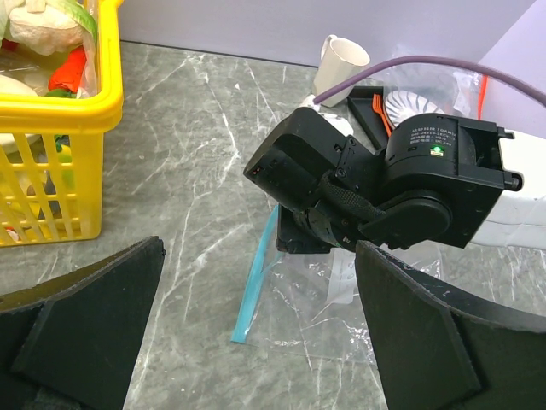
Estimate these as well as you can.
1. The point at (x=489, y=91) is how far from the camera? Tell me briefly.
Looks like 832 millimeters.
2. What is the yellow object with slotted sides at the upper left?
A plastic basket
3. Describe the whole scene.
A grey marbled surface is seen from above, with dark gripper jaws reaching in from the bottom corners. A filled basket stands at the upper left, and a black and white robot arm reaches in from the right over a clear plastic bag. A mug and a black tray sit near the wall at the back.
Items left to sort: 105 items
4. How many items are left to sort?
There are 105 items left to sort.
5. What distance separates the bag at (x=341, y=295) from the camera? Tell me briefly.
It's 469 millimeters away.
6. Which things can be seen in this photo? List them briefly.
Basket of items, mug, clear plastic bag, black tray, robot arm, gripper jaws
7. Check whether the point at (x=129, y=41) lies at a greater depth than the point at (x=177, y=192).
Yes
